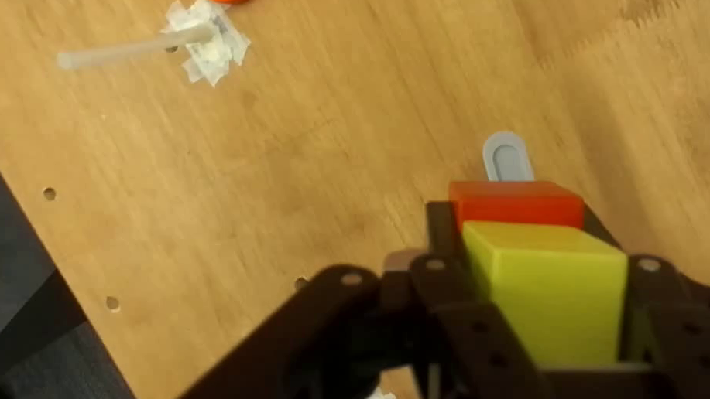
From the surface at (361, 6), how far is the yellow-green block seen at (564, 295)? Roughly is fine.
0.22m
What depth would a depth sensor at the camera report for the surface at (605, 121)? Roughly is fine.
0.28m
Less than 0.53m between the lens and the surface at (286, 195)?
yes
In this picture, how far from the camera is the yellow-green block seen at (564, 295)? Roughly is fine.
0.12m
